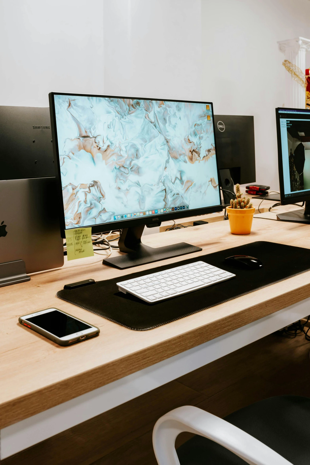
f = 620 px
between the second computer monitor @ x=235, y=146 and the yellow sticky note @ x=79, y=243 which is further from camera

second computer monitor

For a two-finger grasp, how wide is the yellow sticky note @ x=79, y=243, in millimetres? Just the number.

69

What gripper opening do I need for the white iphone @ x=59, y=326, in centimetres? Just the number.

5.8

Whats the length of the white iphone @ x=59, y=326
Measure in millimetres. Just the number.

147

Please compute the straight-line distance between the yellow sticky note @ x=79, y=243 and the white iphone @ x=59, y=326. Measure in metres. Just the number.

0.313

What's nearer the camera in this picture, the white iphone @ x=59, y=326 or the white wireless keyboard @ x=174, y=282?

white iphone

